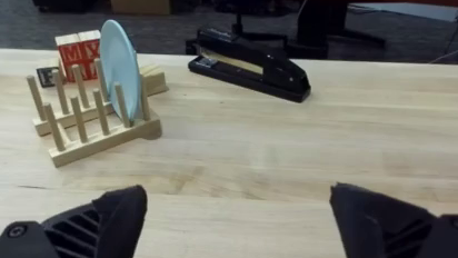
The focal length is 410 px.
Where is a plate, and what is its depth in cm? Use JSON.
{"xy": [118, 55], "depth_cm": 44.4}
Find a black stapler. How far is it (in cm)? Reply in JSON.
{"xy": [235, 60], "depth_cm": 56.3}
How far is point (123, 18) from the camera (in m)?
3.061
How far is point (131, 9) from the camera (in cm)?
310.3
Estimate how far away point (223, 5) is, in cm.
193.5
